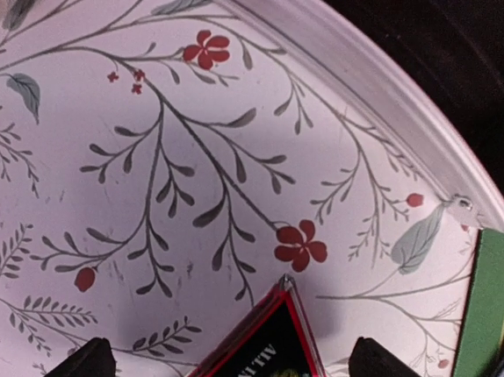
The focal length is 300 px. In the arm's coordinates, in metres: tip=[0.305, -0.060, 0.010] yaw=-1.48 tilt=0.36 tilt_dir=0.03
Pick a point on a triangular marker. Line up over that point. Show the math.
Triangular marker: pixel (265, 368)
Where the gripper would land: (231, 348)
Error right in the picture ≈ 0.012 m
Error up in the picture ≈ -0.010 m
Picture right, in the arm's axes = (cos(yaw), sin(yaw)) = (cos(-1.48), sin(-1.48)) = (0.091, -0.996)
Picture up, in the arm's axes = (-sin(yaw), cos(yaw)) = (0.996, 0.091)
Move = error right × picture right + error up × picture up = 0.012 × (0.091, -0.996) + (-0.010) × (0.996, 0.091) = (-0.009, -0.013) m
Target = tip + move = (0.305, -0.060) + (-0.009, -0.013) = (0.296, -0.073) m
Distance to move = √((-0.009)² + (-0.013)²) = 0.016 m
Lined up before moving (within 0.02 m)? 0.016 < 0.02, so yes
